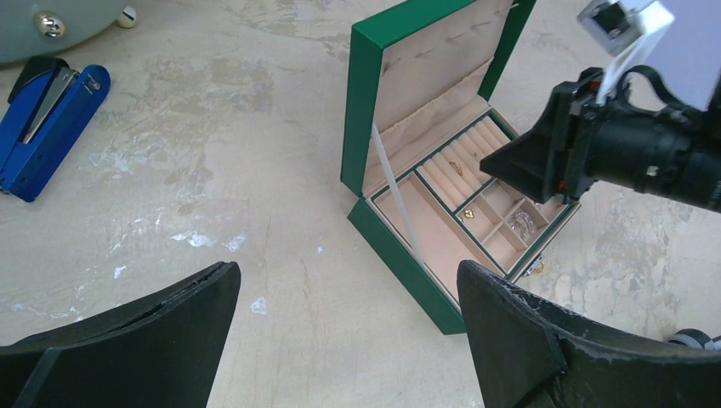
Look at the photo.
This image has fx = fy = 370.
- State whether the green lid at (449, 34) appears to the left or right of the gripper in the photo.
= right
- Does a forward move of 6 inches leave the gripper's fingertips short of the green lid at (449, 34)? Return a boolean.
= True
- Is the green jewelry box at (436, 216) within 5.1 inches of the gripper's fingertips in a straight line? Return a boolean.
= False
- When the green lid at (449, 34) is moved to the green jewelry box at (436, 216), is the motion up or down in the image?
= down
